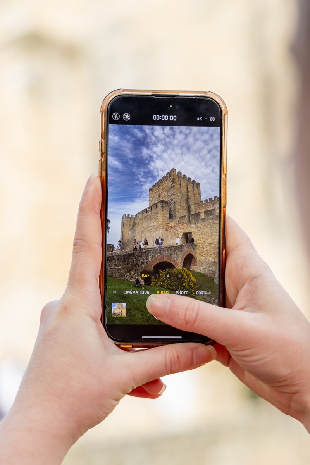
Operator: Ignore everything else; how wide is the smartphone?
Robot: Something like 0.071 m.
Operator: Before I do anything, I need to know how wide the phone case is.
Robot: roughly 0.074 m
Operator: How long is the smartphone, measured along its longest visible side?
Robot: I'd say 0.149 m.
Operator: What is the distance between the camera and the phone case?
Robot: Somewhere near 0.246 m.
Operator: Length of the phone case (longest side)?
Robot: I'd say 0.148 m.
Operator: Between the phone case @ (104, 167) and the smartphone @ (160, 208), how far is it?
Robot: It comes to 0.041 m.
